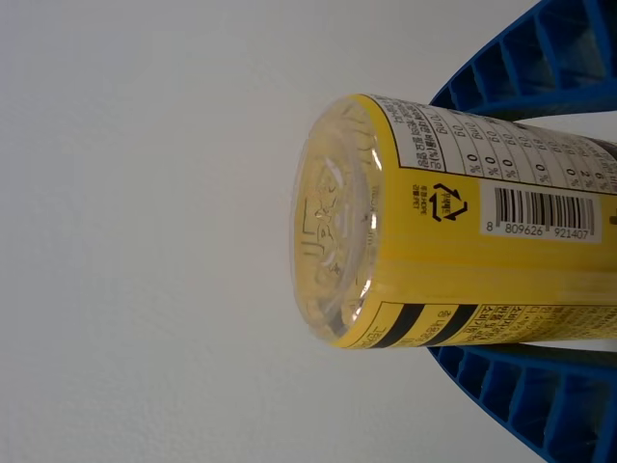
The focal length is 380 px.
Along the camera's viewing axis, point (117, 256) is 17.9 centimeters out.
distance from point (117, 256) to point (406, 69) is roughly 18.5 centimeters
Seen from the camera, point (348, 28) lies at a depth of 20.6 centimeters.
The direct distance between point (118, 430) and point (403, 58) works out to 24.7 centimeters.
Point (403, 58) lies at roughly 21.6 centimeters from the camera.
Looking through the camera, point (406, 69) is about 21.7 centimeters away.
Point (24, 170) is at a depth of 16.8 centimeters.
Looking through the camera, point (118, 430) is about 18.1 centimeters away.
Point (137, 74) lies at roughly 17.9 centimeters from the camera.
